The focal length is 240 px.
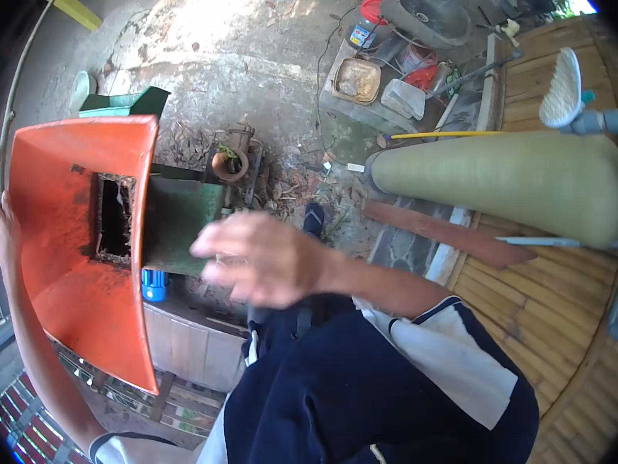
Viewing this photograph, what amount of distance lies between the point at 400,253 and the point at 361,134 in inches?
29.71

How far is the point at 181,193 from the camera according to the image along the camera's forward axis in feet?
1.369

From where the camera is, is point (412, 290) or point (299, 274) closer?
point (299, 274)

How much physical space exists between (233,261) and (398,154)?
3.001 feet

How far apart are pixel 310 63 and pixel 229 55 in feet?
1.748

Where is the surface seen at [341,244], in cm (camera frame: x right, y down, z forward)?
(20.7, 7.8, 148.7)

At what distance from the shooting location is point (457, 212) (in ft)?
2.571

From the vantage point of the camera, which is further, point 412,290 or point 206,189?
point 206,189

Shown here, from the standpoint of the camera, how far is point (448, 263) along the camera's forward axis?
0.806 m

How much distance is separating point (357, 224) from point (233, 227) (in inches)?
51.48

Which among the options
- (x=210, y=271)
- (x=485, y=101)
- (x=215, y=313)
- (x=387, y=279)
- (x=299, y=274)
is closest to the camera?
(x=210, y=271)

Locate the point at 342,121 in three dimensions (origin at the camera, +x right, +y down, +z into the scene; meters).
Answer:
(0.200, -0.679, 1.334)

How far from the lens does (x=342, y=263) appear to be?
1.011 ft

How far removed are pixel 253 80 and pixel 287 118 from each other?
0.338 meters

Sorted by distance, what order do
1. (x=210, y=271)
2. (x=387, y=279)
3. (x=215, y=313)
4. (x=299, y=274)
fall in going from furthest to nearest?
(x=215, y=313)
(x=387, y=279)
(x=299, y=274)
(x=210, y=271)

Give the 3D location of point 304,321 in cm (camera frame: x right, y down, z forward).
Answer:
(-0.8, 15.3, 38.8)

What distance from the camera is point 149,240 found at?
0.404 m

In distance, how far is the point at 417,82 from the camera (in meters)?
1.079

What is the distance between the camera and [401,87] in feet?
3.250

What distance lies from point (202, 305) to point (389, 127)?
160.0 centimetres

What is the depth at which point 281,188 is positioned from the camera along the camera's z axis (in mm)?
1324

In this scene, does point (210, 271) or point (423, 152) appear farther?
point (423, 152)

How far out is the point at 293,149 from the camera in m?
1.322
